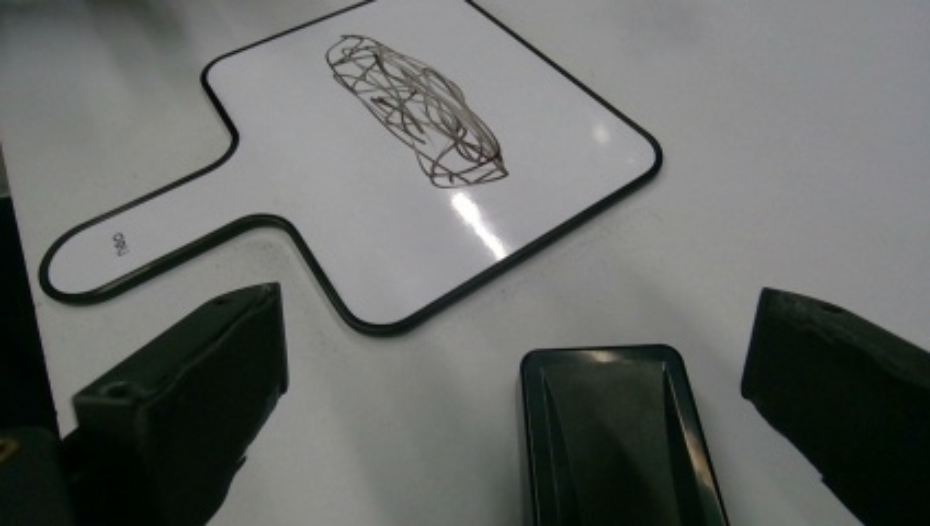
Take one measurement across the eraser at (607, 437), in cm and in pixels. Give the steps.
Real size ≈ 4.7 cm
Opposite edges: (527, 441), (703, 434)
Apparent size = √((703 − 527)² + (441 − 434)²) = 176 px
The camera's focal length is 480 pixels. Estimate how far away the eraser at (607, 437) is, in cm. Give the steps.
Distance from the camera = focal length × real size / apparent size = 480 × 4.7 / 176 = 12.8 cm
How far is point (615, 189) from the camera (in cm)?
20.6
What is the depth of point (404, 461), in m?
0.154
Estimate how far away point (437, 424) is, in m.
0.160
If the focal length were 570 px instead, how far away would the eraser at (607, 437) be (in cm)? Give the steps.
Distance from the camera = focal length × real size / apparent size = 570 × 4.7 / 176 = 15.2 cm
